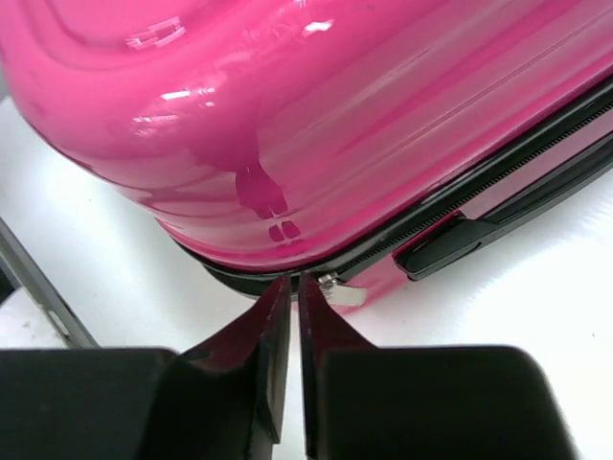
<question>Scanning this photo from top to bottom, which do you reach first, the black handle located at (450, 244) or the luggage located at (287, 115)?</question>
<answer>the luggage</answer>
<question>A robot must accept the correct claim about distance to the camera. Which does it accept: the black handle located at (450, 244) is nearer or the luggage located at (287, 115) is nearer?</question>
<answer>the luggage is nearer</answer>
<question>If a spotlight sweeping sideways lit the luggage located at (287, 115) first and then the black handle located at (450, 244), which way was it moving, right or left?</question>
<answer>right</answer>
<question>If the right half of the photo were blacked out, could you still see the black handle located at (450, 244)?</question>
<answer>no</answer>
